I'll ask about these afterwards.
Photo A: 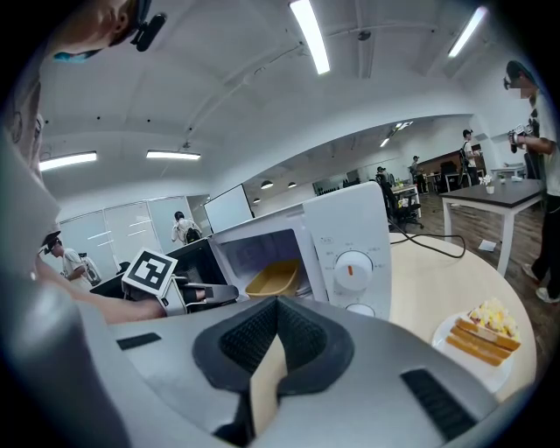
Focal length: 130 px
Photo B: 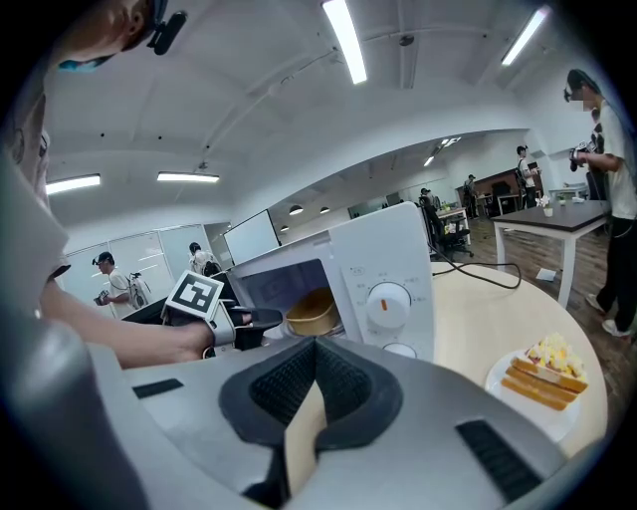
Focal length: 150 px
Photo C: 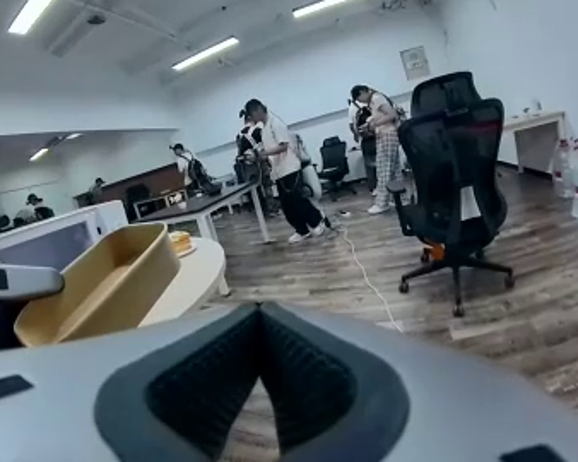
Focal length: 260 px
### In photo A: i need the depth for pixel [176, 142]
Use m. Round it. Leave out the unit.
2.2

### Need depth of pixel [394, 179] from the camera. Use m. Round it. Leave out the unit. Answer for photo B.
3.4

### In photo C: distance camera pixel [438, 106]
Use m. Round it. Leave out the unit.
1.0

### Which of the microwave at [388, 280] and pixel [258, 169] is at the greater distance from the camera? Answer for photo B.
pixel [258, 169]

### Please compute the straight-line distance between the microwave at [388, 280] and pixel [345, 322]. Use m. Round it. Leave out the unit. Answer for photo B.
0.1

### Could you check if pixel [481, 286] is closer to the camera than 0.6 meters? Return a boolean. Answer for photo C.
false

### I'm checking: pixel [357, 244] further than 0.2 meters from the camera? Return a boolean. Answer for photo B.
false

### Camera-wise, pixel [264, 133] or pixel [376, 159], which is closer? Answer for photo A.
pixel [264, 133]

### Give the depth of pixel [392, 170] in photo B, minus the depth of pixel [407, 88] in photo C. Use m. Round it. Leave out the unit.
-0.6

